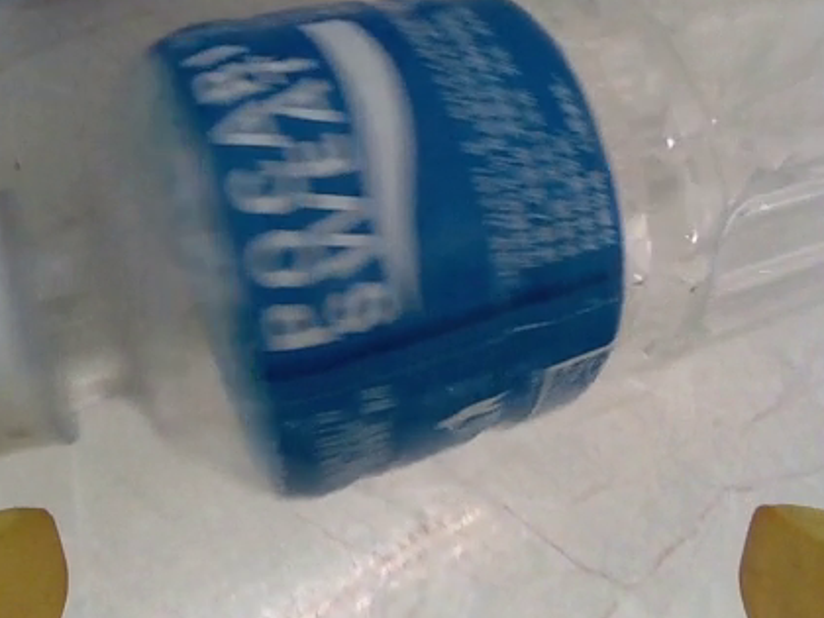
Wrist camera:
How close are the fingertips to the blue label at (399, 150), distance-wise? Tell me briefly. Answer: Roughly 4.8 cm.
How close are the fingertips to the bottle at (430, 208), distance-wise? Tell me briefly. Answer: Roughly 4.2 cm.
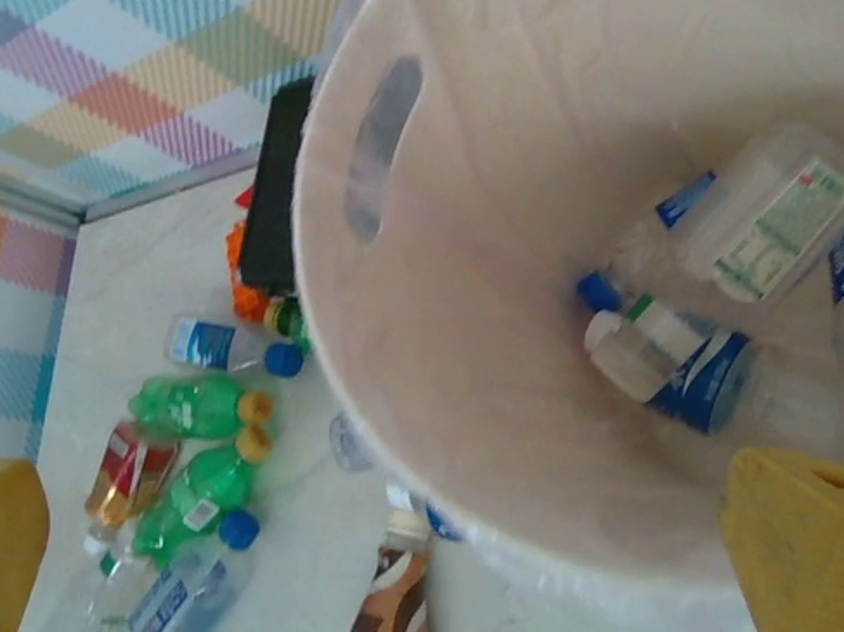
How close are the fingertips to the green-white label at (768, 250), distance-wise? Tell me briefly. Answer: Roughly 31.9 cm.
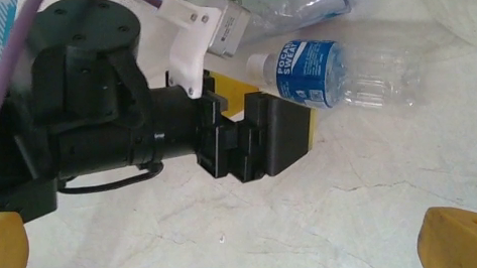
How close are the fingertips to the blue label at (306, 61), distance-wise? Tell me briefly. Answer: Roughly 28.3 cm.
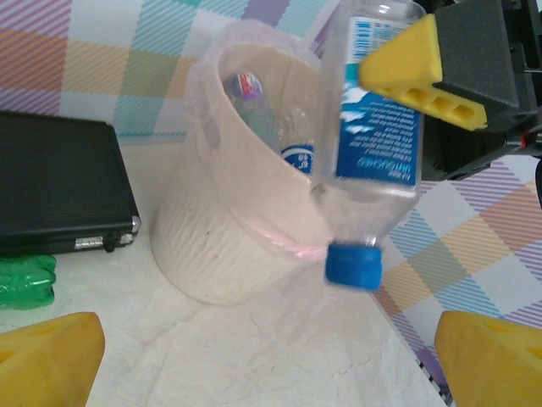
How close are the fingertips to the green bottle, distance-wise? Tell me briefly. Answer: Roughly 36.7 cm.
